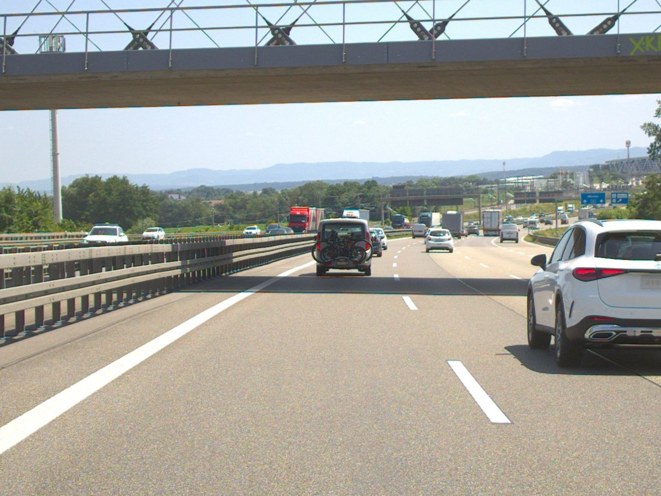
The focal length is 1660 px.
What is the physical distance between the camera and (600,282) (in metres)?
16.5

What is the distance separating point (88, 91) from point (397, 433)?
37842 millimetres

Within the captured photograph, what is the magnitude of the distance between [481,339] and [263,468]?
12384mm

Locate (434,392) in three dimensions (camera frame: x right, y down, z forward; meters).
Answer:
(0.96, 1.33, 15.37)

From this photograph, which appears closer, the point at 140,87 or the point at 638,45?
the point at 638,45

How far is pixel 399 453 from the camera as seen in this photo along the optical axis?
36.8ft

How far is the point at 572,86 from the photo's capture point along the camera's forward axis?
48.6 m

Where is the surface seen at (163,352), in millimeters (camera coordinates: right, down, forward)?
(-1951, 1211, 19448)

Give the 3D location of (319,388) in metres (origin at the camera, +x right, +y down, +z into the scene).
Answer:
(-0.10, 1.30, 15.48)

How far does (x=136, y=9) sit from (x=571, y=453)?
3309cm

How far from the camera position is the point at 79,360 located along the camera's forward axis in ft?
60.3

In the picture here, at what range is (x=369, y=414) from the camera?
13.6 metres

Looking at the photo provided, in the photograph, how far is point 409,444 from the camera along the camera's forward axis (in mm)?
11726

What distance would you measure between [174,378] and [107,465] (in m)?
5.88

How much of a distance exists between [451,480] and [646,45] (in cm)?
3124

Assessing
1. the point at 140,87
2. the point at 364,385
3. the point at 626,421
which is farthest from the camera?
the point at 140,87

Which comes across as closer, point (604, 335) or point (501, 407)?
point (501, 407)

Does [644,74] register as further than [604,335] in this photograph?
Yes

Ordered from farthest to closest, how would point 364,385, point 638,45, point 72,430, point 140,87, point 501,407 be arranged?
point 140,87 > point 638,45 > point 364,385 > point 501,407 > point 72,430

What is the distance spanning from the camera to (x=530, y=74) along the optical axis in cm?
4384

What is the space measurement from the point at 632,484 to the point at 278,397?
5.25 metres

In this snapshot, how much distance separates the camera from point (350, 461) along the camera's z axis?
10.8 metres

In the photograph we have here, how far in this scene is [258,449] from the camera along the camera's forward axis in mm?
11375
